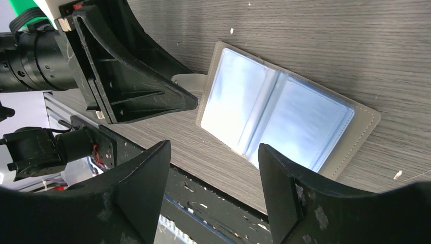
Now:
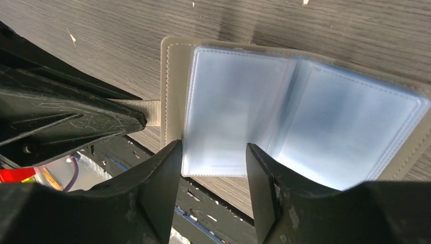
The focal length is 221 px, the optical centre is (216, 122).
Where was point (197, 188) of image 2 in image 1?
[193, 181]
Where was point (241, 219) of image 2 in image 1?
[223, 199]
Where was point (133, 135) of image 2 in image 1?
[146, 145]
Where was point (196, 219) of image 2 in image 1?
[192, 211]
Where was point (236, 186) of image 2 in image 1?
[216, 169]
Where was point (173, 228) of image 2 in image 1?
[176, 227]
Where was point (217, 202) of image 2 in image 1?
[205, 188]
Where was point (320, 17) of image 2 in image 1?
[240, 39]
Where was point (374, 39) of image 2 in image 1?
[267, 46]
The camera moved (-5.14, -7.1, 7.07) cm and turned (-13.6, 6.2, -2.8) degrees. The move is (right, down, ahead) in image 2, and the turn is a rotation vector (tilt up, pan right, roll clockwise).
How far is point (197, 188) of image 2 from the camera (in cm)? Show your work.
Match in image 1: (193, 181)
Lens distortion: small
With the camera's turn undone = (193, 181) rotated by (13.6, -6.2, 2.8) degrees = (168, 126)
Shift in y = 126 − 188 = -62 px
Pixels from centre = 126 − 122 = 4 px
Depth = (focal length × move down − pixels from centre × move ahead) ÷ shift = (221 × (-7.1) − 4 × 7.07) ÷ (-62) = (-1569.1 − 28.28) ÷ (-62) = -1597.38 ÷ (-62) = 25.8 cm
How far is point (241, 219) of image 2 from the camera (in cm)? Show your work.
Match in image 1: (223, 199)
Lens distortion: small
With the camera's turn undone = (223, 199) rotated by (13.6, -6.2, 2.8) degrees = (197, 143)
Shift in y = 143 − 219 = -76 px
Pixels from centre = 143 − 122 = 21 px
Depth = (focal length × move down − pixels from centre × move ahead) ÷ shift = (221 × (-7.1) − 21 × 7.07) ÷ (-76) = (-1569.1 − 148.47) ÷ (-76) = -1717.57 ÷ (-76) = 22.6 cm
